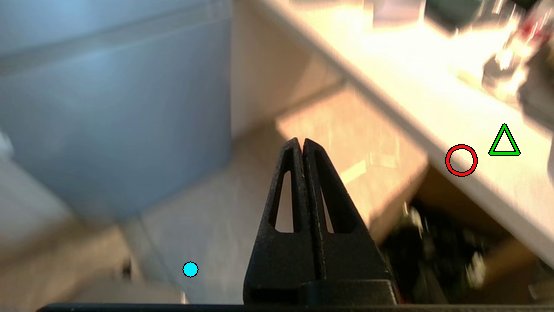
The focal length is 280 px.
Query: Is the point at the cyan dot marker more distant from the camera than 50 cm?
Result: Yes
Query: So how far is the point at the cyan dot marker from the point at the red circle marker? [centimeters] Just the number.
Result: 109.9
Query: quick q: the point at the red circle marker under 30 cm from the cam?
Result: No
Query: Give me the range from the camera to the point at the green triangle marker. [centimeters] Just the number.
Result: 50.1
